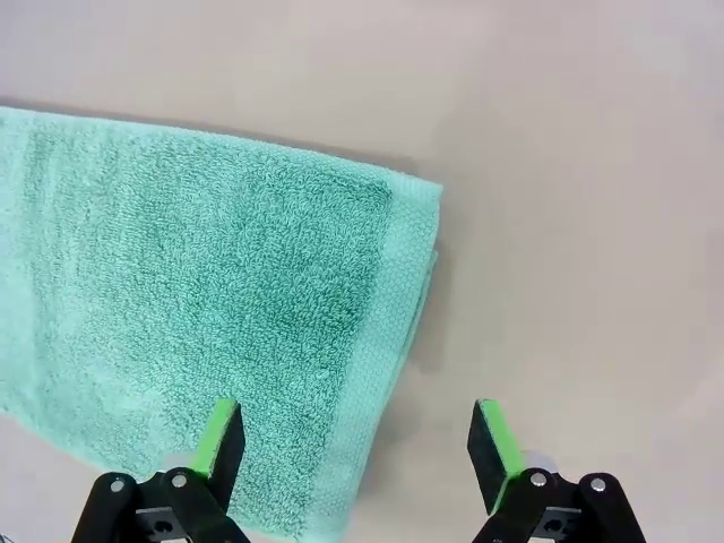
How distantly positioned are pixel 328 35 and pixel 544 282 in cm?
12.3

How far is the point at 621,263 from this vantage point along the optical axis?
0.147 metres

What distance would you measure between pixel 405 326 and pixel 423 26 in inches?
4.40

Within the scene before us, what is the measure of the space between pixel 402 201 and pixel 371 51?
55mm

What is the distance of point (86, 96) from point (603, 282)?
0.230 meters

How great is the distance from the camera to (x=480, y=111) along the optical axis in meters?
0.132

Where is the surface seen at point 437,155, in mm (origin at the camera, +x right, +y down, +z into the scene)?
(26, -43, 138)

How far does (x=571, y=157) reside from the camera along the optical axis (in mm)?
136

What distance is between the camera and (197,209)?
14.6cm

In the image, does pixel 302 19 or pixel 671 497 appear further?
pixel 671 497

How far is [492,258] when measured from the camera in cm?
14.8

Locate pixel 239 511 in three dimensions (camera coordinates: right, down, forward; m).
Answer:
(-0.069, 0.128, 0.193)

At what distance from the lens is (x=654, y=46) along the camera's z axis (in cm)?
11.9

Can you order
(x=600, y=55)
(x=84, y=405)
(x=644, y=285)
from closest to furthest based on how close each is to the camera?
(x=600, y=55) → (x=644, y=285) → (x=84, y=405)

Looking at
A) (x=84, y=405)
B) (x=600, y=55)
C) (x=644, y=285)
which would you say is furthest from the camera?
(x=84, y=405)

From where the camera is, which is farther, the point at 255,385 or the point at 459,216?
the point at 255,385

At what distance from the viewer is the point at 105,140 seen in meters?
0.137

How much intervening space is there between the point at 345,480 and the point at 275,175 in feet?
0.464

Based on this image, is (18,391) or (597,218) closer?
(597,218)

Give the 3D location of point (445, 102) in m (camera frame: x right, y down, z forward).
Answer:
(0.028, -0.062, 0.132)

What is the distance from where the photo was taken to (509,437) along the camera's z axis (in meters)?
0.098

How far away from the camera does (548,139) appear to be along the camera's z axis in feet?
0.440
